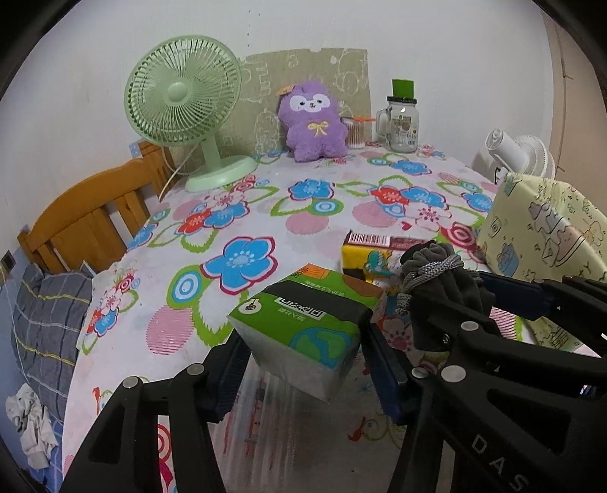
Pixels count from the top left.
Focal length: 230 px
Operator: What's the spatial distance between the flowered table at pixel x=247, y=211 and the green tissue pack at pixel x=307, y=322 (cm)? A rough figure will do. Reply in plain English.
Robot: Straight-line distance, the flowered table at pixel x=247, y=211 to the green tissue pack at pixel x=307, y=322: 27 centimetres.
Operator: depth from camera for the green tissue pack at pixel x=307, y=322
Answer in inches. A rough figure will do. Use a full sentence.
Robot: From the viewpoint of this photo, the green tissue pack at pixel x=307, y=322 is 4 inches away.
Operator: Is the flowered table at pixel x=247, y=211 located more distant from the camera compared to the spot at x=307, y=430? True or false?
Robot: true
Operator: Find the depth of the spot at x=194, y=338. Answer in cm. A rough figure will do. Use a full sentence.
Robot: The distance from the camera to the spot at x=194, y=338 is 17 centimetres.
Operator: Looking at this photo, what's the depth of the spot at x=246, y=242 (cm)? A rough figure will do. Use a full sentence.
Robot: Looking through the camera, the spot at x=246, y=242 is about 27 centimetres away.
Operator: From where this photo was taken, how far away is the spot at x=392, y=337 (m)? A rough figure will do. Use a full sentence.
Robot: From the lens, the spot at x=392, y=337 is about 0.15 metres away.
